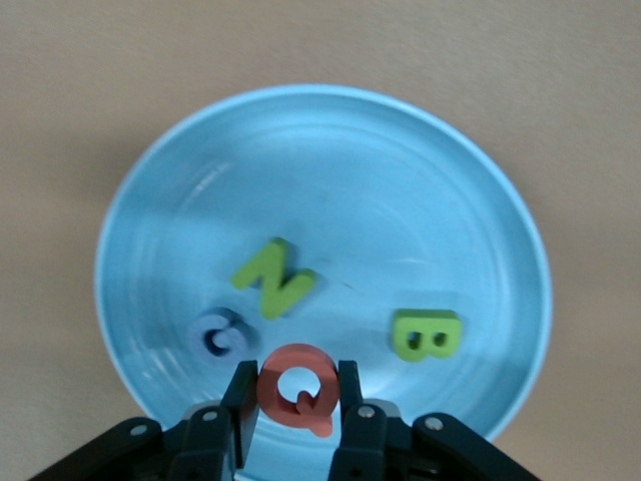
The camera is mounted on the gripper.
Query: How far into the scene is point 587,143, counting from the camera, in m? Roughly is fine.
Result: 0.16
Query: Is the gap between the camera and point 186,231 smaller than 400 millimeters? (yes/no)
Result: yes
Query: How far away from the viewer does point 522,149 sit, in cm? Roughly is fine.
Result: 16
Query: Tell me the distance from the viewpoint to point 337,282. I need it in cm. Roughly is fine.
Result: 18
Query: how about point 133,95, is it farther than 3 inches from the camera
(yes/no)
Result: yes
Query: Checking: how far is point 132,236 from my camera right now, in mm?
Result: 172
